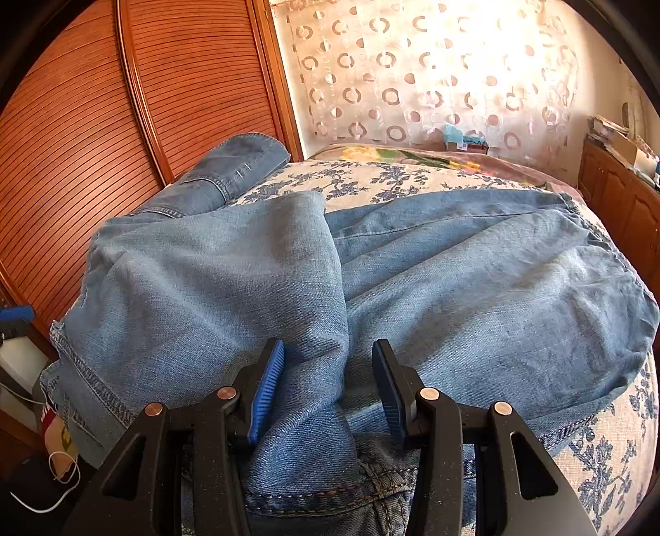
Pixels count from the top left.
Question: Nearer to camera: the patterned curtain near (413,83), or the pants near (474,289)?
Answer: The closer one is the pants.

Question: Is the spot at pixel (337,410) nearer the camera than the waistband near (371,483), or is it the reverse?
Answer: The waistband near (371,483) is closer to the camera.

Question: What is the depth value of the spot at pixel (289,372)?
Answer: Roughly 120 millimetres from the viewpoint.

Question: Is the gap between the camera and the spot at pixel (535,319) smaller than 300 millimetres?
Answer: Yep.

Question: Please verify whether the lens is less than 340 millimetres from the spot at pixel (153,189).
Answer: Nope.

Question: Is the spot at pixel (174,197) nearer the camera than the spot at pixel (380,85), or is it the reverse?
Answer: It's the spot at pixel (174,197).

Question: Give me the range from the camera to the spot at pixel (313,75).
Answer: Around 1682 millimetres.

